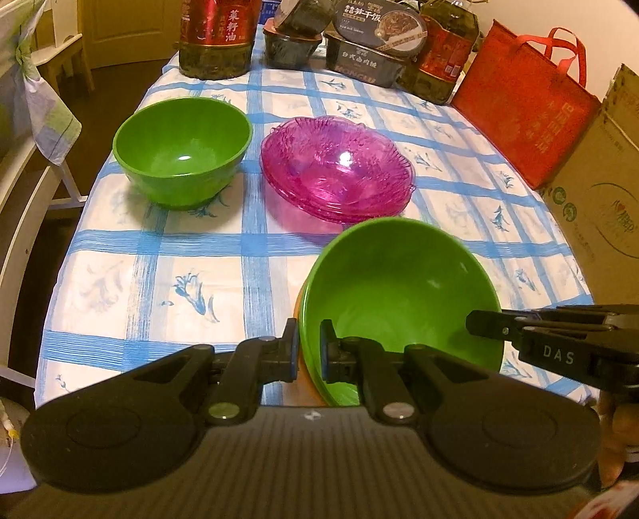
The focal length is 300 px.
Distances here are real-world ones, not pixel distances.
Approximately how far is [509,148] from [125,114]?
1.520m

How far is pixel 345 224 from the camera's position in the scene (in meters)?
0.340

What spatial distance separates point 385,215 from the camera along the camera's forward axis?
0.999 ft

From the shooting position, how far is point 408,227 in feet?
0.667

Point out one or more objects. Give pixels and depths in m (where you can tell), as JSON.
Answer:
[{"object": "table", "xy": [159, 279], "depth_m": 0.255}, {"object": "big bowl", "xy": [399, 279], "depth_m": 0.228}, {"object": "cardboard box", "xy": [599, 191]}, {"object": "small green bowl", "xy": [182, 151], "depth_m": 0.322}]

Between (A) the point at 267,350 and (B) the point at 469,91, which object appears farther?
(B) the point at 469,91

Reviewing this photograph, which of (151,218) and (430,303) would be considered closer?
(430,303)

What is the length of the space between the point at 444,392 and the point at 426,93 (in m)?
0.752

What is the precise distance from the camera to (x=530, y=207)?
1.583 ft

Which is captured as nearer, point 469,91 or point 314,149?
point 314,149

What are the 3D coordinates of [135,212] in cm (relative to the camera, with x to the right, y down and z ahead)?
(-19.6, -4.4, 28.8)

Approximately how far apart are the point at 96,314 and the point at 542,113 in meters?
0.820

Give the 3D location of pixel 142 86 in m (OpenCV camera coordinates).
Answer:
(-0.927, -0.910, 1.253)

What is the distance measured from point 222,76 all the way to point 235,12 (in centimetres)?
13.7

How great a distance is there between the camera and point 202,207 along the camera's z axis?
0.312m

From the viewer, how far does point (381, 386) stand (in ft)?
0.231

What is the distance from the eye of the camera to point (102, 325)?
0.215m

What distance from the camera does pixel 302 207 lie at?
0.289m
